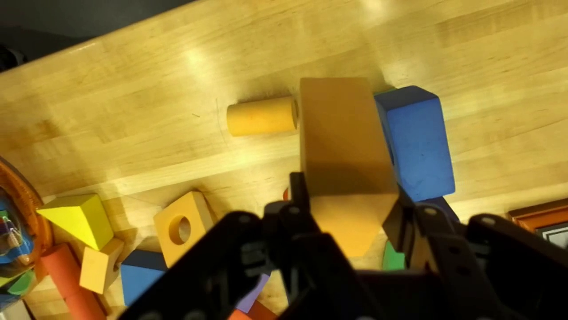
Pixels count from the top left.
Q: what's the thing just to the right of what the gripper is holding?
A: it's a blue block.
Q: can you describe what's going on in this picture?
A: a black gripper is holding a long orange-tan block over a light wooden tabletop. colorful toy blocks in different shapes are scattered around, including yellow, blue and red ones. there's also part of a round container with things in it at the left edge.
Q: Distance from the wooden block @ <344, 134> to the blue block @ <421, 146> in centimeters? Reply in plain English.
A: Straight-line distance, the blue block @ <421, 146> to the wooden block @ <344, 134>: 11.2 centimetres.
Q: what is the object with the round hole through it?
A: it's a light wooden block, like a toy building block.
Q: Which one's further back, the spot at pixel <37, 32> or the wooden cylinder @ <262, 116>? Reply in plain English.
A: Of the spot at pixel <37, 32> and the wooden cylinder @ <262, 116>, the camera is farther from the spot at pixel <37, 32>.
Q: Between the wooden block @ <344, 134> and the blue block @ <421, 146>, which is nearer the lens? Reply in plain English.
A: Between the blue block @ <421, 146> and the wooden block @ <344, 134>, the one that comes first in depth is the wooden block.
